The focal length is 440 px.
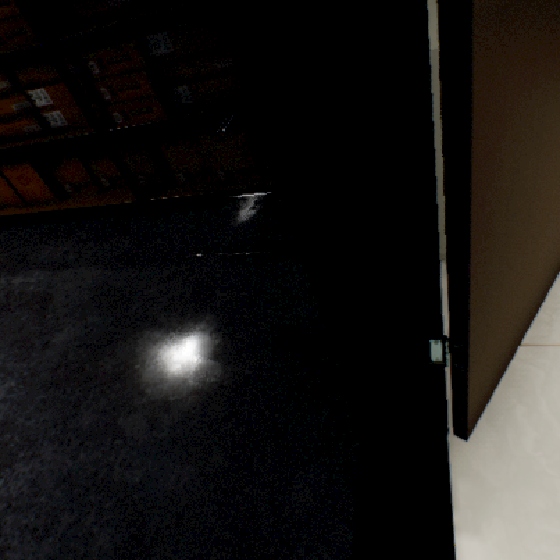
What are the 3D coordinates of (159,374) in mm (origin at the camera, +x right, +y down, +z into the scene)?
(-451, 345, 1698)

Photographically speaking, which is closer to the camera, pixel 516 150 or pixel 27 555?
pixel 516 150

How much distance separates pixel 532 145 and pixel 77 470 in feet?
5.26

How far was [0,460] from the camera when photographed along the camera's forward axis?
1.64 meters

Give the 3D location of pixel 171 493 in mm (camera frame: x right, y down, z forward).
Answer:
(-323, 631, 1382)

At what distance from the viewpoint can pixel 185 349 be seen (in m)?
1.74

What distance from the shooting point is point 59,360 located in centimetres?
189

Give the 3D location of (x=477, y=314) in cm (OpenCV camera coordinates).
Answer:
(39, 7, 89)

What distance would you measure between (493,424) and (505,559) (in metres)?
0.32

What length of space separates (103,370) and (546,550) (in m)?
1.52

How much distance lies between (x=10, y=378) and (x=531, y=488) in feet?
6.27

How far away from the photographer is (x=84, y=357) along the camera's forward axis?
6.12 ft

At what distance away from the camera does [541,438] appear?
3.94 ft

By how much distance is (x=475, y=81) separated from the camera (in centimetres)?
53

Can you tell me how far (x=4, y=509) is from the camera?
150 cm

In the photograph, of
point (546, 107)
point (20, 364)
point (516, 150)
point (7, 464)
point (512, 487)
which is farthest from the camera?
point (20, 364)

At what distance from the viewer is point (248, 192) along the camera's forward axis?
2.18 m

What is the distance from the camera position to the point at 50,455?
159cm

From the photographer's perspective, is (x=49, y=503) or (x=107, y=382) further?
(x=107, y=382)

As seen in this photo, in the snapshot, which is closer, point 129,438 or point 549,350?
point 549,350

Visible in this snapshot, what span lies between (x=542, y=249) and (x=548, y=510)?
635mm

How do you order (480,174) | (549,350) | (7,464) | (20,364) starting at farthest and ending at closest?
1. (20,364)
2. (7,464)
3. (549,350)
4. (480,174)

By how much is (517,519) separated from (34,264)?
243cm
